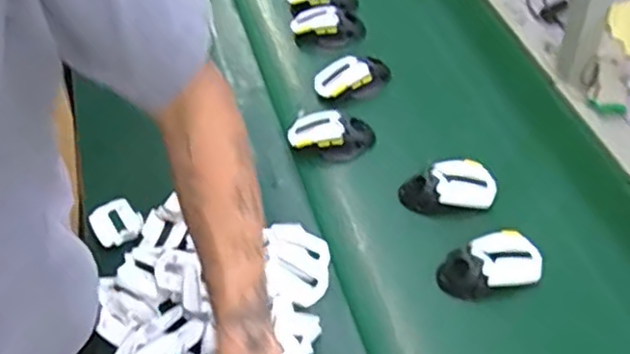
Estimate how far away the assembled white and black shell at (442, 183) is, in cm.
86.3
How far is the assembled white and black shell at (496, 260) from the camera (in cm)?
78.4
